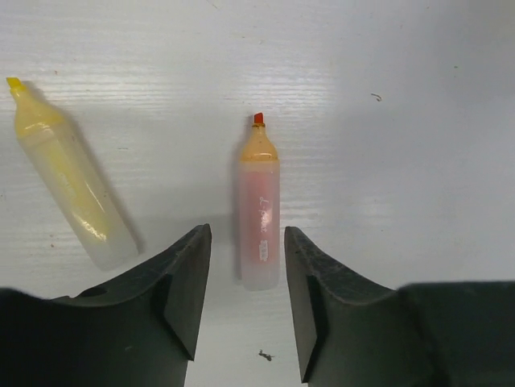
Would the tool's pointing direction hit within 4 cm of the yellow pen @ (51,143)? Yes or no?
no
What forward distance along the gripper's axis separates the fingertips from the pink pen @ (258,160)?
about 4.3 cm
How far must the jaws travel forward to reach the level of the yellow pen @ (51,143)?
about 3.1 cm
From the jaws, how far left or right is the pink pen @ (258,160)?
right 0.5 cm
